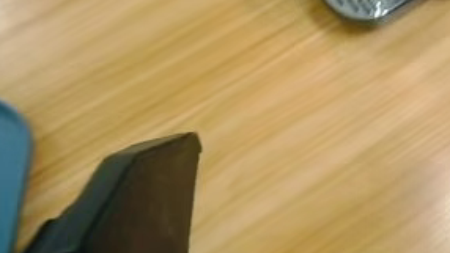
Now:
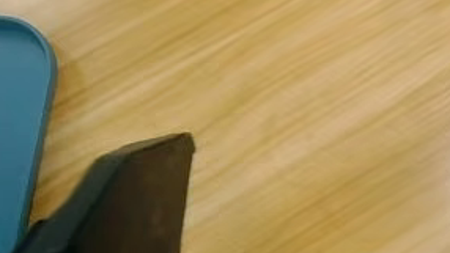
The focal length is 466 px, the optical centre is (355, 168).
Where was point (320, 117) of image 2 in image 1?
[283, 176]
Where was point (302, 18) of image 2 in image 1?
[265, 86]
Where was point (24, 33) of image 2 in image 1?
out of view
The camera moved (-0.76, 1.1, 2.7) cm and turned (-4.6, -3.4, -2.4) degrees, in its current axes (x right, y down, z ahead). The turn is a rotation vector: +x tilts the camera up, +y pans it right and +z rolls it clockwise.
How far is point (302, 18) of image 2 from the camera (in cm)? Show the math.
In image 1: (265, 86)
Lens distortion: small
Corrected for the turn = (265, 86) rotated by (4.6, 3.4, 2.4) degrees = (296, 45)
Parallax in y = 45 - 18 = 27 px
Pixels from centre = 45 - 168 = -123 px
Depth = (focal length · move down - pixels from centre · move ahead) / parallax = (466 · 1.1 - (-123) · 2.7) / 27 = (512.6 - (-332.1)) / 27 = 844.7 / 27 = 31.3 cm
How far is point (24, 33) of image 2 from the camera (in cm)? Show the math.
In image 1: out of view, so can't triangulate
Estimated depth ≈ 29.0 cm
